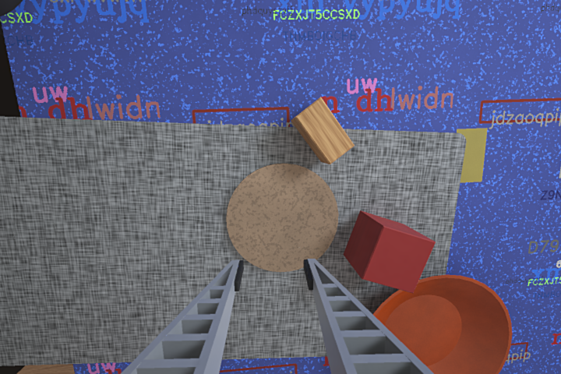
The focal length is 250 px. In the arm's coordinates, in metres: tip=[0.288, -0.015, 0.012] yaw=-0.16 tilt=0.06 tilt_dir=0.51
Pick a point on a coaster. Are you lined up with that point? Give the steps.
Coaster: at (282, 217)
Going straight down, the gripper lands at: (266, 204)
Error right in the picture ≈ 0.013 m
Error up in the picture ≈ -0.012 m
Picture right, in the arm's axes = (cos(yaw), sin(yaw)) = (cos(-0.16), sin(-0.16)) = (0.987, -0.159)
Picture up, in the arm's axes = (-sin(yaw), cos(yaw)) = (0.159, 0.987)
Move = error right × picture right + error up × picture up = 0.013 × (0.987, -0.159) + (-0.012) × (0.159, 0.987) = (0.011, -0.014) m
New position = tip + move = (0.288, -0.015) + (0.011, -0.014) = (0.299, -0.029) m
Length of the move = √(0.011² + (-0.014)²) = 0.018 m
Lined up (within 0.02 m)? 0.018 < 0.02, so yes
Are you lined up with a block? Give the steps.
Block: at (322, 132)
Going straight down, the gripper lands at: (266, 204)
Error right in the picture ≈ 0.041 m
Error up in the picture ≈ 0.060 m
Picture right, in the arm's axes = (cos(yaw), sin(yaw)) = (cos(-0.16), sin(-0.16)) = (0.987, -0.159)
Picture up, in the arm's axes = (-sin(yaw), cos(yaw)) = (0.159, 0.987)
Move = error right × picture right + error up × picture up = 0.041 × (0.987, -0.159) + 0.060 × (0.159, 0.987) = (0.050, 0.053) m
New position = tip + move = (0.288, -0.015) + (0.050, 0.053) = (0.338, 0.038) m
Length of the move = √(0.050² + 0.053²) = 0.073 m
Lined up (within 0.02 m)? 0.073 ≥ 0.02, so no
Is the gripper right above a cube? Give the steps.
Cube: at (387, 252)
Going straight down, the gripper lands at: (266, 204)
Error right in the picture ≈ 0.089 m
Error up in the picture ≈ -0.029 m
Picture right, in the arm's axes = (cos(yaw), sin(yaw)) = (cos(-0.16), sin(-0.16)) = (0.987, -0.159)
Picture up, in the arm's axes = (-sin(yaw), cos(yaw)) = (0.159, 0.987)
Move = error right × picture right + error up × picture up = 0.089 × (0.987, -0.159) + (-0.029) × (0.159, 0.987) = (0.083, -0.043) m
New position = tip + move = (0.288, -0.015) + (0.083, -0.043) = (0.371, -0.058) m
Length of the move = √(0.083² + (-0.043)²) = 0.093 m
Lined up (within 0.02 m)? 0.093 ≥ 0.02, so no
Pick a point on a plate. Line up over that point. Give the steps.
Plate: at (450, 325)
Going straight down, the gripper lands at: (266, 204)
Error right in the picture ≈ 0.181 m
Error up in the picture ≈ -0.130 m
Picture right, in the arm's axes = (cos(yaw), sin(yaw)) = (cos(-0.16), sin(-0.16)) = (0.987, -0.159)
Picture up, in the arm's axes = (-sin(yaw), cos(yaw)) = (0.159, 0.987)
Move = error right × picture right + error up × picture up = 0.181 × (0.987, -0.159) + (-0.130) × (0.159, 0.987) = (0.158, -0.157) m
New position = tip + move = (0.288, -0.015) + (0.158, -0.157) = (0.446, -0.172) m
Length of the move = √(0.158² + (-0.157)²) = 0.223 m
Lined up before the move (within 0.02 m)? 0.223 ≥ 0.02, so no
